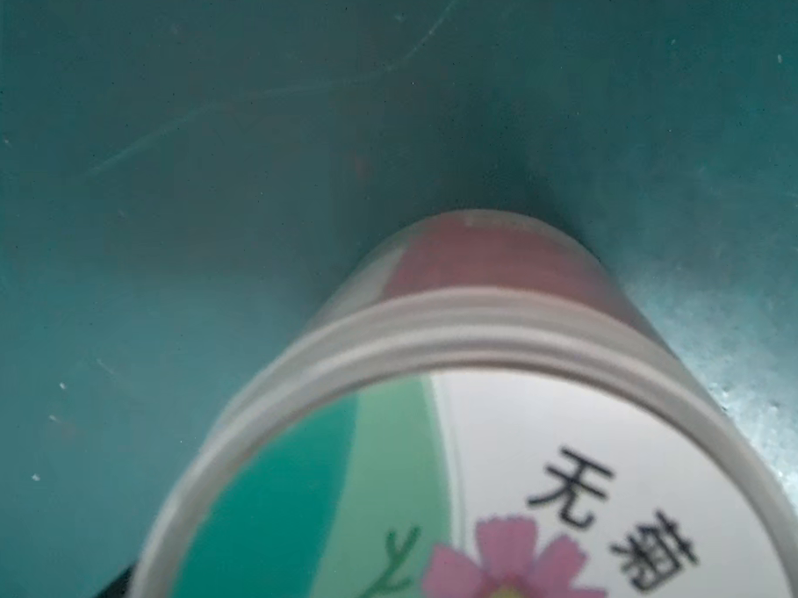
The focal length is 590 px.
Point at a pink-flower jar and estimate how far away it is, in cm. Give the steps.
Location: (476, 565)
Endpoints: (171, 493), (781, 493)
Size in the image = 781 − 171 = 610 px
Physical size ≈ 6.9 cm
Depth = focal length × physical size ÷ size in the image = 590 × 6.9 ÷ 610 = 6.7 cm
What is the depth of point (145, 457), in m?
0.157
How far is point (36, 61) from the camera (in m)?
0.140
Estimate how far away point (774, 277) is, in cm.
15.0
